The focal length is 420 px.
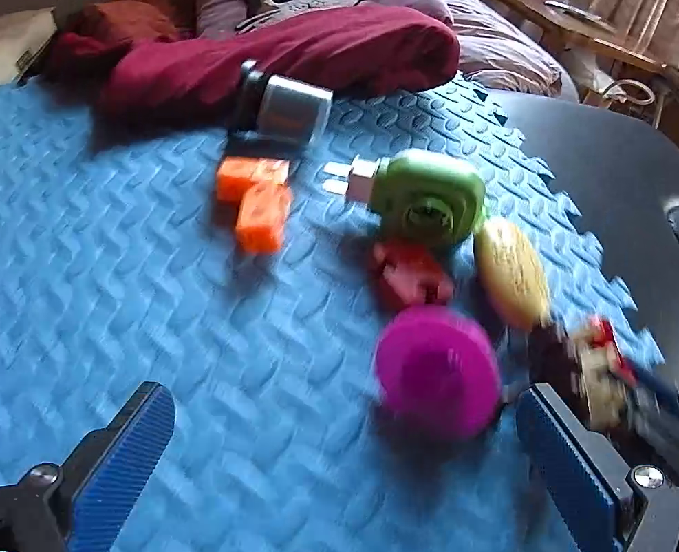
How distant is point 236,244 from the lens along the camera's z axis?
9.17 inches

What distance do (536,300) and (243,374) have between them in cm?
15.4

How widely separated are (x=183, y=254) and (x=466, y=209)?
0.158 m

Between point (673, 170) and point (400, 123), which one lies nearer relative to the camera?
point (400, 123)

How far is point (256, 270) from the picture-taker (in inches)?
8.84

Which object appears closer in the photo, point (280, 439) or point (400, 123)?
point (280, 439)

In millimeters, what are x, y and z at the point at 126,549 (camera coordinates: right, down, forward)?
(-87, 113, 130)

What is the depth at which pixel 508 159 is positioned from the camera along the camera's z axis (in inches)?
13.26

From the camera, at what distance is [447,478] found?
0.172 metres

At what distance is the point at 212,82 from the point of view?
28.9cm

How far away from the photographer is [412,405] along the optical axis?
0.584 feet

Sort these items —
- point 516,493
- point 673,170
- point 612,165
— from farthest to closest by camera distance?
point 673,170 > point 612,165 > point 516,493

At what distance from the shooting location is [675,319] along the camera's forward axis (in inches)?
11.27

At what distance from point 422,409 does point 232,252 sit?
130 mm

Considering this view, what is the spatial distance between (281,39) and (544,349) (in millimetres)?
312

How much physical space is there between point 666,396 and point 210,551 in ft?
0.770

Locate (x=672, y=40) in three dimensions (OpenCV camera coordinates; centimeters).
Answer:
(130.7, -90.8, 107.1)

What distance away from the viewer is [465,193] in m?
0.218

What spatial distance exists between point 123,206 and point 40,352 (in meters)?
0.106

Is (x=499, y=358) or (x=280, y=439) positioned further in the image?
(x=499, y=358)

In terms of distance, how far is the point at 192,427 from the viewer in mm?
169

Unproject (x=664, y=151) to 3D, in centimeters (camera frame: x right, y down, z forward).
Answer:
(52.9, -19.8, 51.6)

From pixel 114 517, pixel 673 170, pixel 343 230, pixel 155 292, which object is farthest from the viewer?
pixel 673 170
